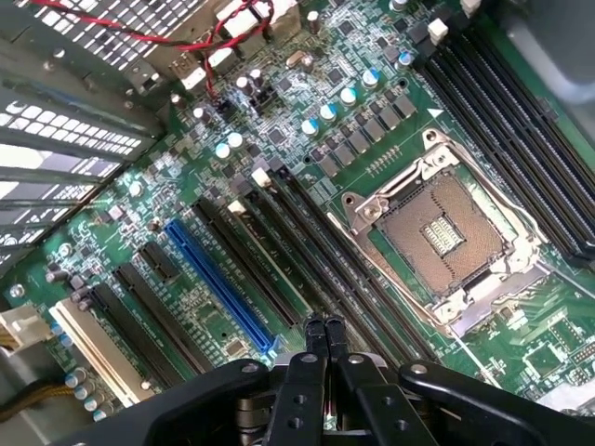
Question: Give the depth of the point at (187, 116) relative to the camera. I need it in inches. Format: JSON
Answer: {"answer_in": 8.2}

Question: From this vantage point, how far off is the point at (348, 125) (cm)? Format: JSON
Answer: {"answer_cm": 20.2}

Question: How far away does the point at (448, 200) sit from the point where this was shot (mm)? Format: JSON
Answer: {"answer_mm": 199}

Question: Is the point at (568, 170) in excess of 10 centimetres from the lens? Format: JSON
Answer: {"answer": true}

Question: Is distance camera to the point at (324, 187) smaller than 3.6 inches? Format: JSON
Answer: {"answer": false}

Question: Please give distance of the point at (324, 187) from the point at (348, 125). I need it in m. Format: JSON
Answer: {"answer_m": 0.036}

